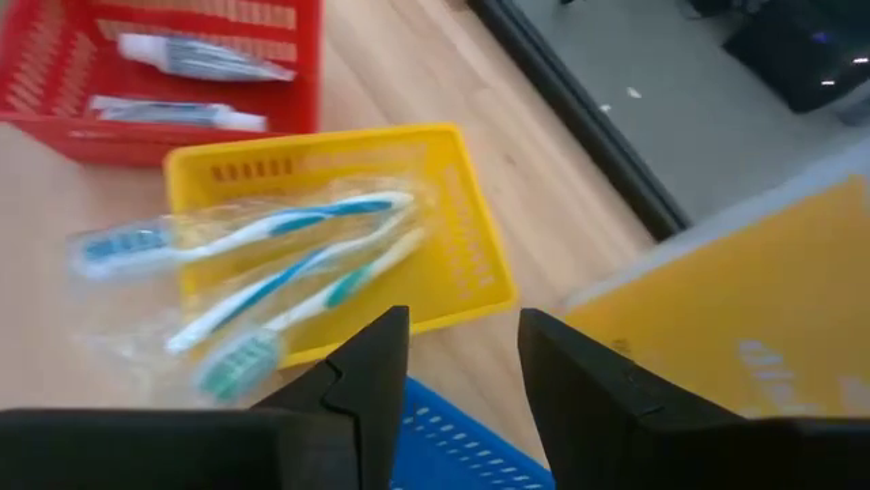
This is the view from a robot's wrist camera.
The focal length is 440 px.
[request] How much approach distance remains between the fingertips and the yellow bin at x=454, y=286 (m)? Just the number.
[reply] 0.15
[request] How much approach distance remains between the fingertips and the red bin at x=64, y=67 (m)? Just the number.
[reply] 0.17
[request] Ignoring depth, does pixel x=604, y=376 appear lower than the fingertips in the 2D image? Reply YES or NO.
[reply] YES.
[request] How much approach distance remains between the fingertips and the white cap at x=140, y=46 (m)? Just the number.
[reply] 0.20
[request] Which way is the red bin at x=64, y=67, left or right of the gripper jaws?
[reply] left
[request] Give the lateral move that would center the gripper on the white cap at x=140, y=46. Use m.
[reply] 0.19 to the left
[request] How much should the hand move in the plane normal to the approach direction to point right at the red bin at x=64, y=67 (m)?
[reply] 0.22 to the left, 0.06 up
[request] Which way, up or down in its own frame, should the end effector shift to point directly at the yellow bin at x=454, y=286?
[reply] down
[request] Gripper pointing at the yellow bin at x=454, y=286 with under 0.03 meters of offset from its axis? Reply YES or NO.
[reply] NO.
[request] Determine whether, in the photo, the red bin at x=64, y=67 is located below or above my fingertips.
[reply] Above.
